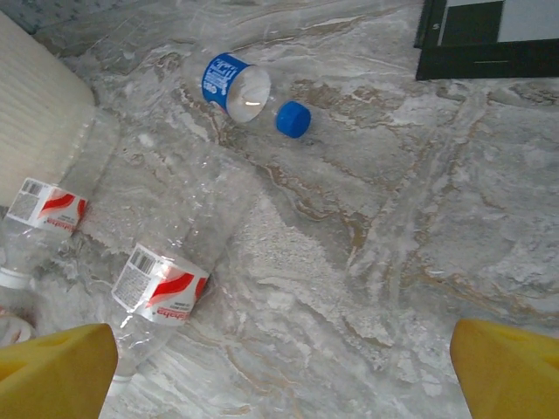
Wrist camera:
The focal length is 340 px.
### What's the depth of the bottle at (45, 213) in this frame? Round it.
37 centimeters.

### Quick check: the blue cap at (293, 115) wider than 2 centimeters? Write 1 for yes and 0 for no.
1

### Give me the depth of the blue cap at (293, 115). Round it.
30 centimeters.

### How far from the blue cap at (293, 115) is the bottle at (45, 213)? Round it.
29 centimeters.

